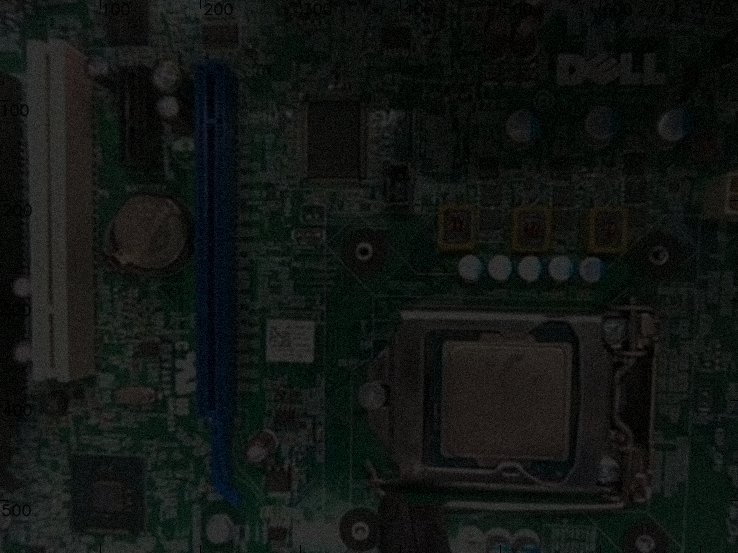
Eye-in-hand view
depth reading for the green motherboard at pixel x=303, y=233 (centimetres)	17
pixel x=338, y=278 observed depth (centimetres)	17
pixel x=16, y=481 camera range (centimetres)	17
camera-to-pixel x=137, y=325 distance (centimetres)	18
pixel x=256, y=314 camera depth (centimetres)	17
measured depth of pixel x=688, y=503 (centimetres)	16
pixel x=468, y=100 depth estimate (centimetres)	17
